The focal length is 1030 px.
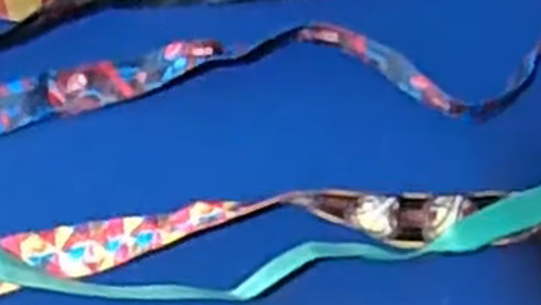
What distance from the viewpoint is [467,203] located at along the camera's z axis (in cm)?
39.3

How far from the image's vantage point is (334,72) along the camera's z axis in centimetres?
41.4

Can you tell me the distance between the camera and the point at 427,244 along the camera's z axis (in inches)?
14.95

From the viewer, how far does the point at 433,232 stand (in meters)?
0.387

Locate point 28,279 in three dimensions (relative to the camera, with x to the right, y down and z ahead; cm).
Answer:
(-8.6, 4.5, 36.0)

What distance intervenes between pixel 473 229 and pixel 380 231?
0.034m

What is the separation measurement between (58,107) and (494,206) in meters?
0.168

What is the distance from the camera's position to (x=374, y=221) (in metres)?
0.380

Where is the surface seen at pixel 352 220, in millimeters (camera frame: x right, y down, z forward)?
(30, 25, 382)

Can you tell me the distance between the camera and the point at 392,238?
0.386 meters

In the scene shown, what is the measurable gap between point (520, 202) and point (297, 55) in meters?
0.102

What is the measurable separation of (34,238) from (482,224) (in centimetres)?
16.4

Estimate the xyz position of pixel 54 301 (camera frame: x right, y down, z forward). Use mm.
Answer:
(-78, 54, 370)

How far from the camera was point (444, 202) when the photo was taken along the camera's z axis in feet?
1.275

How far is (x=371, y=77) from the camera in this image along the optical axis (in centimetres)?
41.4

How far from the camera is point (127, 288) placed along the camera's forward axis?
1.218ft

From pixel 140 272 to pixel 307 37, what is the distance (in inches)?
4.47
